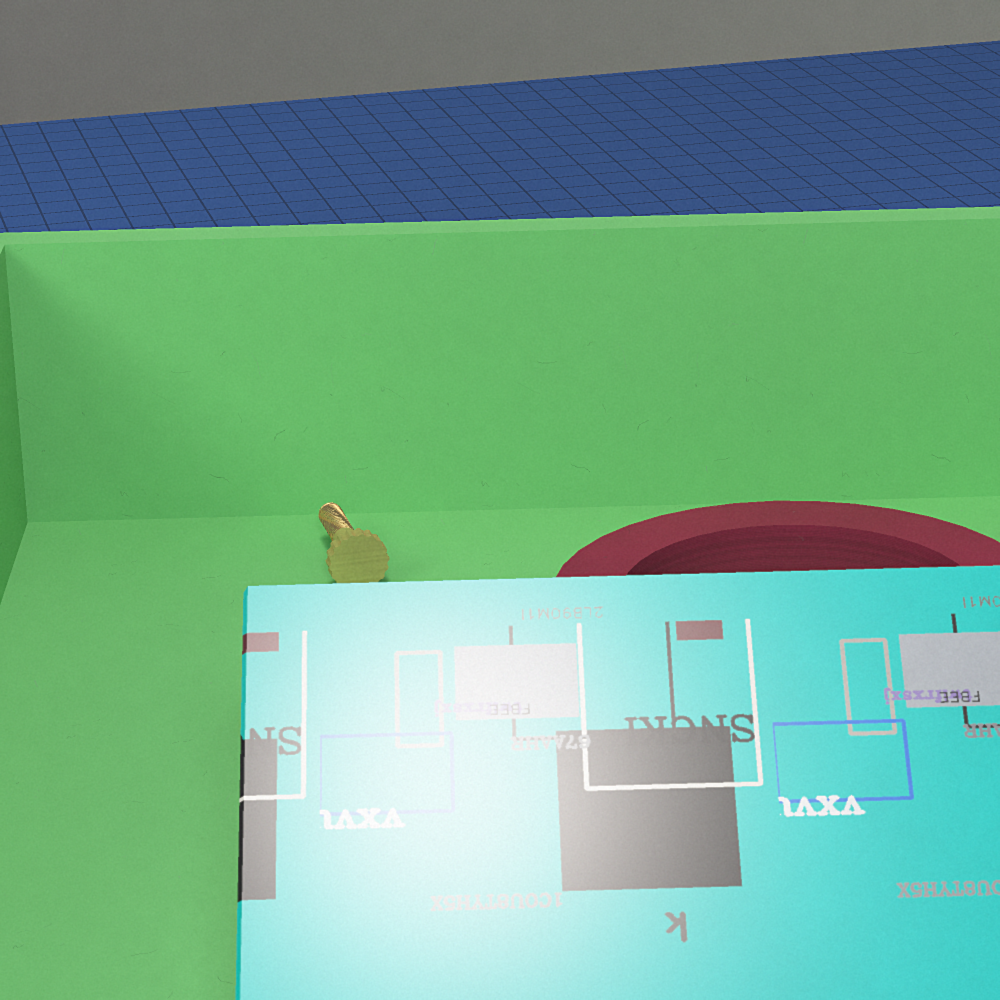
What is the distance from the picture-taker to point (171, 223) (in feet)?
3.399

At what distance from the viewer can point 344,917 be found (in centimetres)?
48.5

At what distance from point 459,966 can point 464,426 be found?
30.6cm

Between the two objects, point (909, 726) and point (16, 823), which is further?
point (16, 823)

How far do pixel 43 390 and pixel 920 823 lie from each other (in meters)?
0.336

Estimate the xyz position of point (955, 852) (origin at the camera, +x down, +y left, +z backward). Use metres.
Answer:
(0.055, -0.071, -0.490)

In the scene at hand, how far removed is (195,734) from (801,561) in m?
0.144

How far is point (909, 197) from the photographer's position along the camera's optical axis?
104.5 cm

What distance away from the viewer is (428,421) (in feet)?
2.532

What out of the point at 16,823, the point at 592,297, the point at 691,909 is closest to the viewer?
the point at 691,909

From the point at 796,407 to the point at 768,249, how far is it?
0.136 feet

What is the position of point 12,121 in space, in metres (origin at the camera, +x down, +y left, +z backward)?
(-0.476, 0.613, -3.936)

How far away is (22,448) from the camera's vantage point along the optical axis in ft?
2.535

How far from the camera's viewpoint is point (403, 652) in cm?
51.0

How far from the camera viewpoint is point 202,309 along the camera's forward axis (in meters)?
0.760

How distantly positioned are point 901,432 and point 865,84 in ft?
1.449

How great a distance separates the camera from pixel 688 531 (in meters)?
0.700

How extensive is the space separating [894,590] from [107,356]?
11.83 inches

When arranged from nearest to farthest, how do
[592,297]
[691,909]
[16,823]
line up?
[691,909]
[16,823]
[592,297]

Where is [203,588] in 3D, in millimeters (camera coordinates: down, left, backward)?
(21, 70, -738)

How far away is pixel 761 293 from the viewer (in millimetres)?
761

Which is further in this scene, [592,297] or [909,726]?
[592,297]
